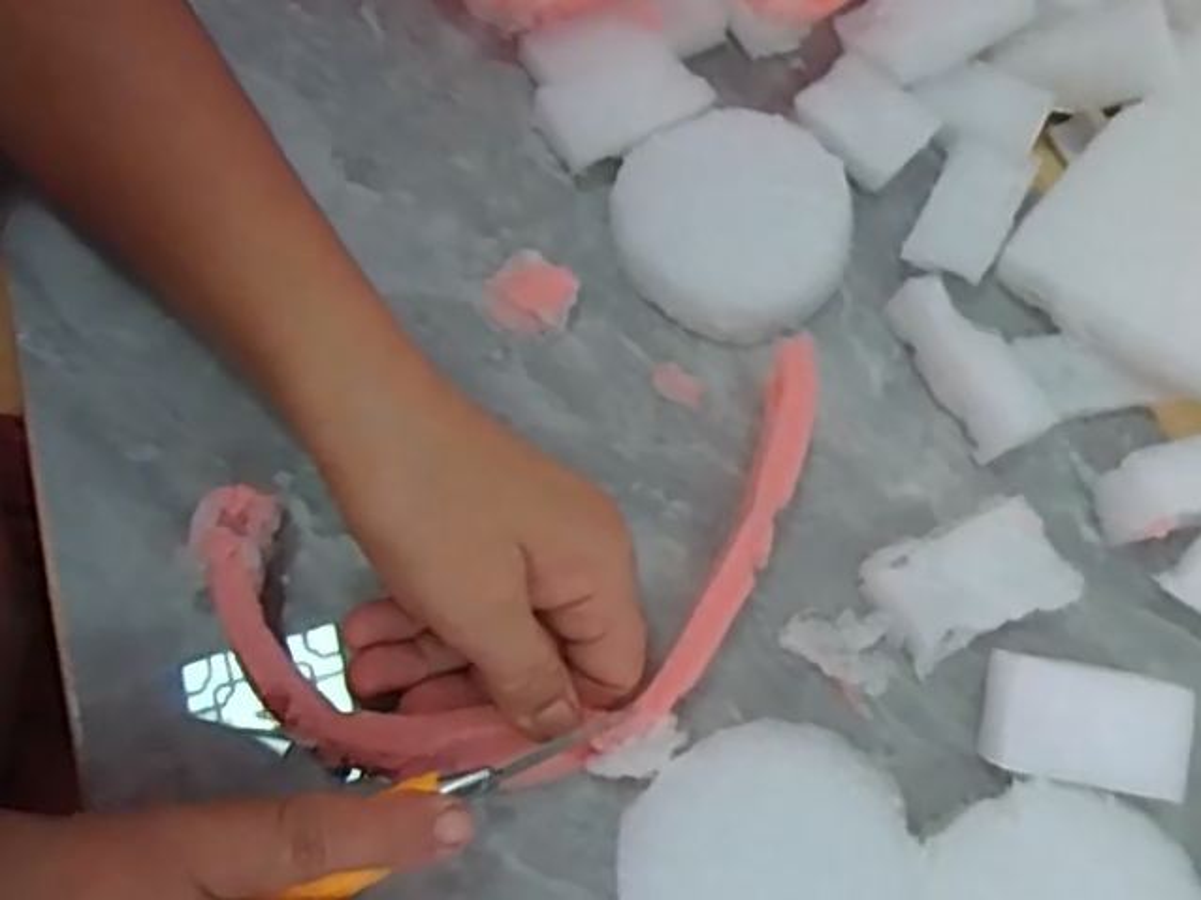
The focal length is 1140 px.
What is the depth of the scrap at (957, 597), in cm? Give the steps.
Opposite edges: (875, 607), (1043, 523)
True span ≈ 5.7 cm
Span in the image = √((1043 - 875)² + (607 - 523)²) = 188 px
Depth = focal length · true span / span in the image = 1140 · 5.7 / 188 = 34.6 cm
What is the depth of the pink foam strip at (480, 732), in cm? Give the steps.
Opposite edges: (204, 581), (815, 421)
True span ≈ 17.8 cm
Span in the image = √((815 - 204)² + (581 - 421)²) = 632 px
Depth = focal length · true span / span in the image = 1140 · 17.8 / 632 = 32.1 cm
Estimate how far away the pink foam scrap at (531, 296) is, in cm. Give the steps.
Opposite edges: (483, 290), (579, 290)
True span ≈ 3.2 cm
Span in the image = 579 - 483 = 96 px
Depth = focal length · true span / span in the image = 1140 · 3.2 / 96 = 38.0 cm
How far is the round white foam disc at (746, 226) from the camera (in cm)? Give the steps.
Opposite edges: (609, 223), (852, 223)
True span ≈ 8.1 cm
Span in the image = 852 - 609 = 243 px
Depth = focal length · true span / span in the image = 1140 · 8.1 / 243 = 38.0 cm
